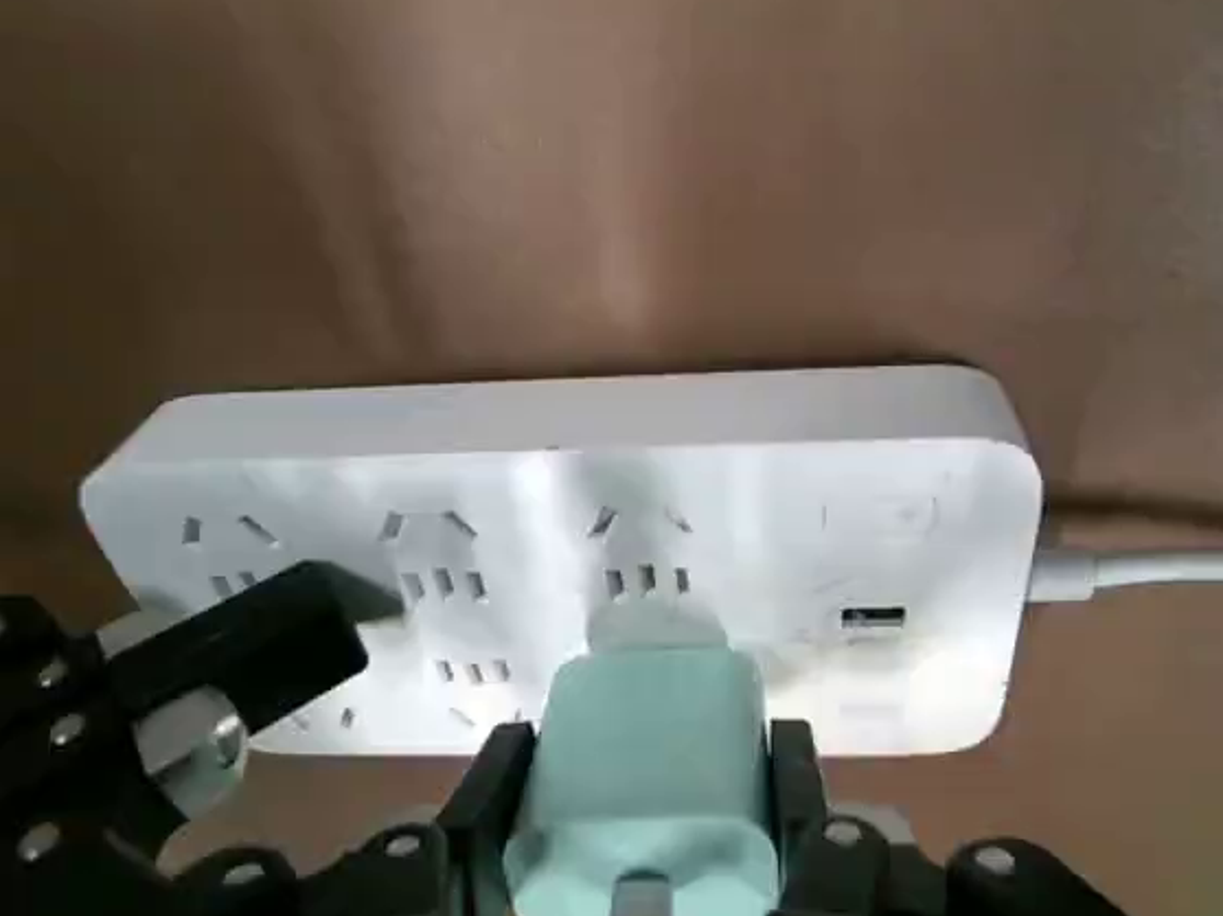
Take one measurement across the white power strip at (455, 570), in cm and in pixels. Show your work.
True size ≈ 17.9 cm
Opposite edges: (123, 578), (1030, 557)
Apparent size = √((1030 - 123)² + (578 - 557)²) = 907 px
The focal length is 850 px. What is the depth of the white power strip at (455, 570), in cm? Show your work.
Depth = focal length × true size / apparent size = 850 × 17.9 / 907 = 16.8 cm
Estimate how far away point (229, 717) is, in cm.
14.5
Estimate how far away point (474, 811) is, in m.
0.118
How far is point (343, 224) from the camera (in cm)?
15.5
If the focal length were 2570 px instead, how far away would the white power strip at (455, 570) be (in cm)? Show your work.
Depth = focal length × true size / apparent size = 2570 × 17.9 / 907 = 50.7 cm
